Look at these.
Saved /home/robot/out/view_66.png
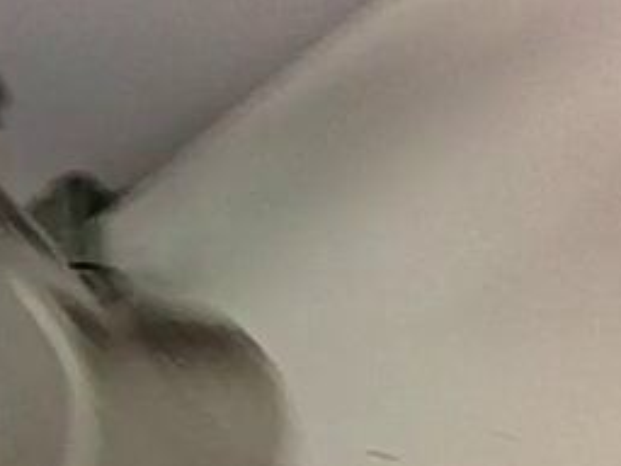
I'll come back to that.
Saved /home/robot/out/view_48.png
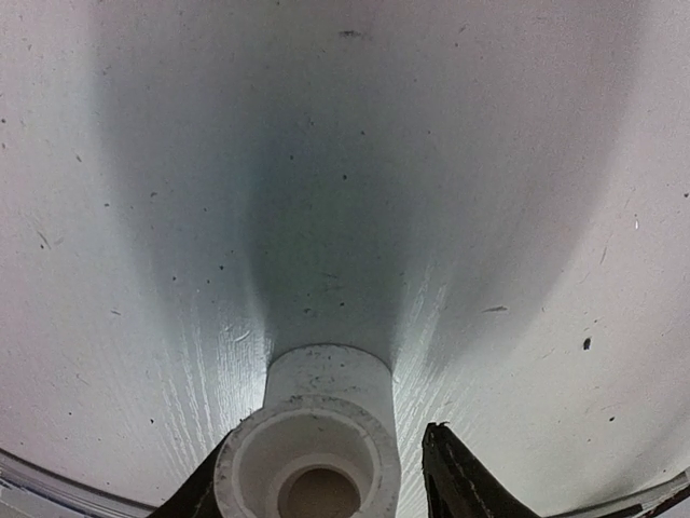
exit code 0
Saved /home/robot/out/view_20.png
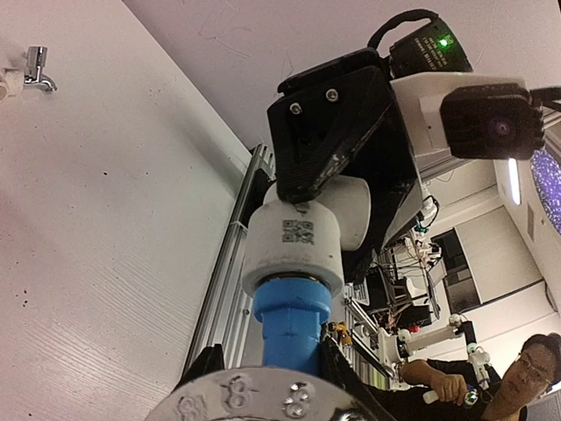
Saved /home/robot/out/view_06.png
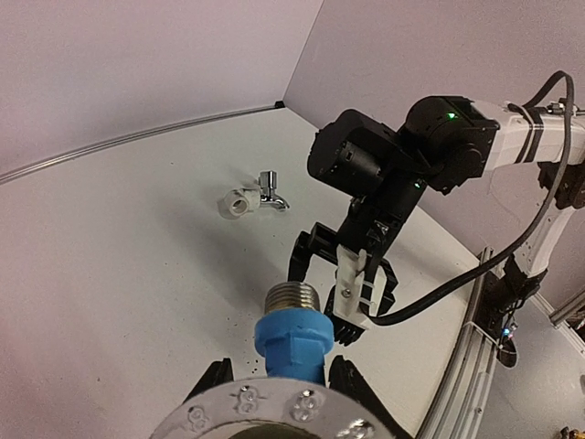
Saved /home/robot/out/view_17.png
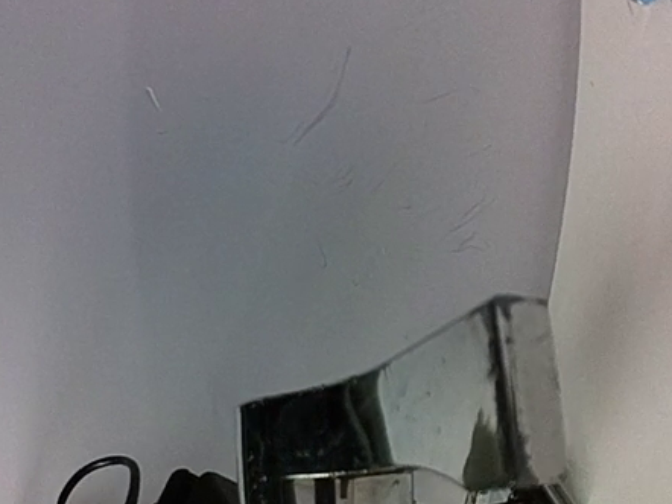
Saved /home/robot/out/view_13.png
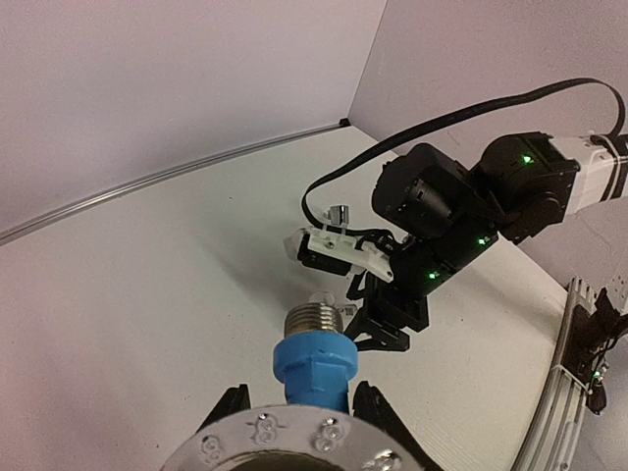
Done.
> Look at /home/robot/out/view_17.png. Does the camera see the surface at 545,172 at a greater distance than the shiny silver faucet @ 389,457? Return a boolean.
True
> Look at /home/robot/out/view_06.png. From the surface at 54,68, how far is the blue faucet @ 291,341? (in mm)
551 millimetres.
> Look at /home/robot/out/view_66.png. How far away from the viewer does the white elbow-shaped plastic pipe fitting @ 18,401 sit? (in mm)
76 millimetres.
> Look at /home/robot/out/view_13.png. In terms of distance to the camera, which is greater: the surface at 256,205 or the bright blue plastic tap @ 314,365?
The surface at 256,205.
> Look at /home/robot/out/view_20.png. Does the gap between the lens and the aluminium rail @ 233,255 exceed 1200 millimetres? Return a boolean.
False
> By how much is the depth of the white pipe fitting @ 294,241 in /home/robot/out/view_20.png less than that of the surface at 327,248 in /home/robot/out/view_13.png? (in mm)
207 millimetres.
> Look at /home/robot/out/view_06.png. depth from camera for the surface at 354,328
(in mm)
238 millimetres.
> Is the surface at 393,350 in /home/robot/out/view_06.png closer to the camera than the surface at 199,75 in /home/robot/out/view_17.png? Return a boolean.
True
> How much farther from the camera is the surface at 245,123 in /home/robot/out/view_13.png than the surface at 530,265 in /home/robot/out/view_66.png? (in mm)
252 millimetres.
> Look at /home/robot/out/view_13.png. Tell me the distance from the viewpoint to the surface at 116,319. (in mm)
354 millimetres.
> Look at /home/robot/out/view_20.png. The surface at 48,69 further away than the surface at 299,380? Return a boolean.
True
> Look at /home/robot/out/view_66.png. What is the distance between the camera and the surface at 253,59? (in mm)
642 millimetres.
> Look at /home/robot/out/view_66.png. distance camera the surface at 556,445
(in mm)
353 millimetres.
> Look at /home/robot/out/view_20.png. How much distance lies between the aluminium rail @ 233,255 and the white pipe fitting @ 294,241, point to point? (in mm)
465 millimetres.
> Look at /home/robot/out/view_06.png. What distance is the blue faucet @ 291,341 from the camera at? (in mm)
91 millimetres.
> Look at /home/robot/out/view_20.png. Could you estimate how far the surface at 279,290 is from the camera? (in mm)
96 millimetres.
